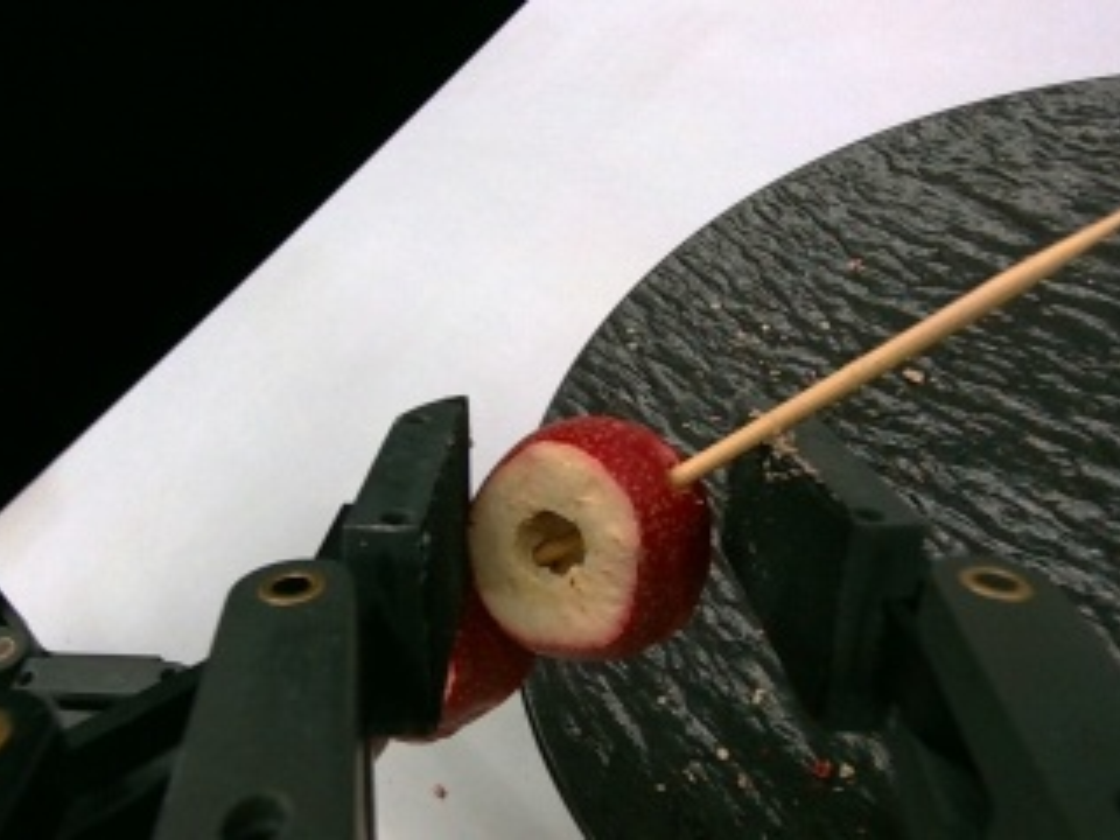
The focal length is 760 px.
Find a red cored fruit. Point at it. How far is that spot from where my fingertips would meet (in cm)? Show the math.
Where the fingertips would meet: at (608, 464), depth ≈ 11.2 cm
Red cored fruit: at (589, 533), depth ≈ 8.5 cm
Ahead = object depth − fingertip depth = 8.5 − 11.2 = -2.7 cm
Right of the fingertips ≈ -0.4 cm
Down from the fingertips ≈ 0.6 cm
Straight-line distance = √(ahead² + right² + down²) = √((-2.7)² + (-0.4)² + 0.6²) = 2.8 cm
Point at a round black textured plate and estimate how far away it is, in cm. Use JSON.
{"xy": [1076, 435], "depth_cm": 14.5}
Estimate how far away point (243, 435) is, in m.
0.342
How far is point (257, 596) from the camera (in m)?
0.068
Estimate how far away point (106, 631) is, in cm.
30.0
